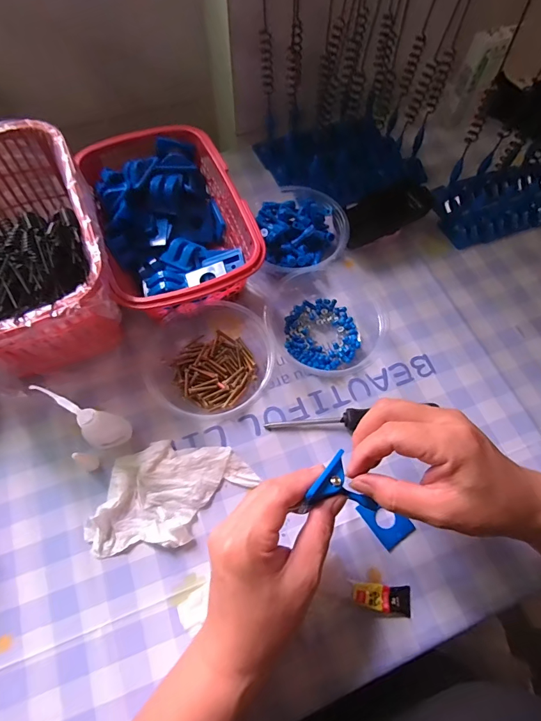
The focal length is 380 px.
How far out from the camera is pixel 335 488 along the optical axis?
25.8 centimetres

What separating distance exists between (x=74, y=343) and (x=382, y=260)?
33.5cm

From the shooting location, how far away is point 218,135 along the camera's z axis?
1.867 ft

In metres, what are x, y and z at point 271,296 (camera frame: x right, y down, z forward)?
(0.001, -0.070, 0.415)

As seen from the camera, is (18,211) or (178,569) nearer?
(178,569)

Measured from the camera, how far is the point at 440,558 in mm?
318

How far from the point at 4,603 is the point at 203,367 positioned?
0.240 m

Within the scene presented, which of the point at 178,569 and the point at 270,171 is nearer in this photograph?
the point at 178,569

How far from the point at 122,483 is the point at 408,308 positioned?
0.332m

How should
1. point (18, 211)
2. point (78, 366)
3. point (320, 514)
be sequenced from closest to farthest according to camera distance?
point (320, 514) → point (78, 366) → point (18, 211)

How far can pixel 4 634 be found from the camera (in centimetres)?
28.5

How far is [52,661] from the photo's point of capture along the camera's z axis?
283 mm

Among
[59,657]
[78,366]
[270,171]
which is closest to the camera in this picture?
[59,657]

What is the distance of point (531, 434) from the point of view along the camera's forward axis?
1.174ft

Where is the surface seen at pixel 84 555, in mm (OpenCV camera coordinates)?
(-152, 159, 310)

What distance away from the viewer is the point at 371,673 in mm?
282

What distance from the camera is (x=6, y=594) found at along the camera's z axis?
11.68 inches

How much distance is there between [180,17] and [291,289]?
0.386 m

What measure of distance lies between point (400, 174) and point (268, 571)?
0.465m

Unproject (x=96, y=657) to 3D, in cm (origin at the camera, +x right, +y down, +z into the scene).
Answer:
(-13.0, 22.2, 28.4)

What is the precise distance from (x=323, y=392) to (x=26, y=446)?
10.94 inches

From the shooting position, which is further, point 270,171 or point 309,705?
point 270,171

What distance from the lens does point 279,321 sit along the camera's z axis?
0.400m
